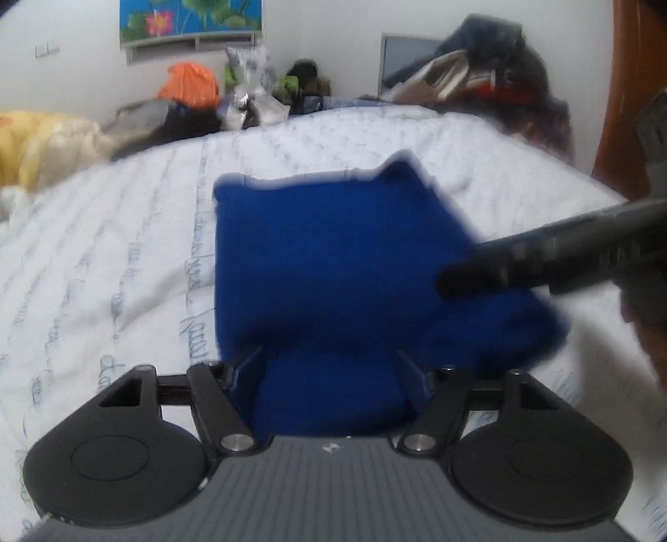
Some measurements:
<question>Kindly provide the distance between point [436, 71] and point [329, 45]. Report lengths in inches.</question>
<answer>56.9 inches</answer>
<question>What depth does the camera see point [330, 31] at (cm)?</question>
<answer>210.4 centimetres</answer>
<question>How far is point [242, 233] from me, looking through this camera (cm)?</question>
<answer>23.8 centimetres</answer>
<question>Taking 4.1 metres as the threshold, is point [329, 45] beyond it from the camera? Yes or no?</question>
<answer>No</answer>
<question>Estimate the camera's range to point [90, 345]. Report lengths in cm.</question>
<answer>16.9 centimetres</answer>
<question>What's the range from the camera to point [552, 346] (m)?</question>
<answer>0.162 metres</answer>
